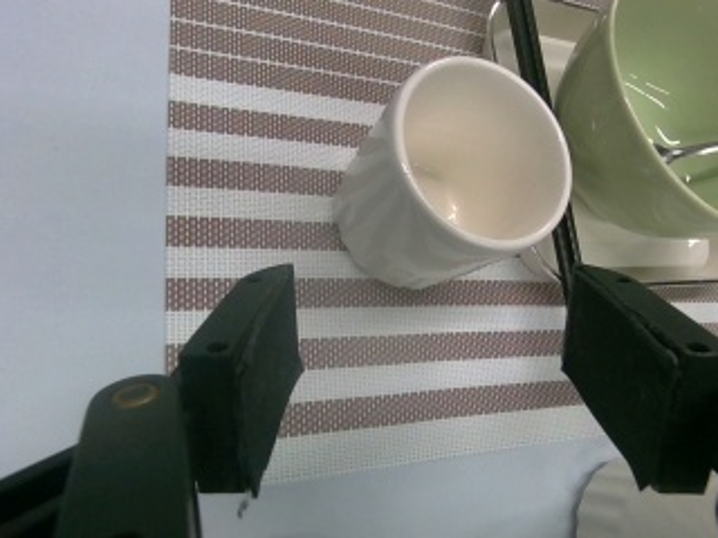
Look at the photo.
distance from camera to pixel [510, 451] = 20cm
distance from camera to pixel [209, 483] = 7cm
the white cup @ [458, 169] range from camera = 20cm
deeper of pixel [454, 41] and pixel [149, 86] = Pixel [454, 41]
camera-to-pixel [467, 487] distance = 19cm
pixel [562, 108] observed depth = 21cm
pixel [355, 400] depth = 18cm
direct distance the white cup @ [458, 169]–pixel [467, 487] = 13cm
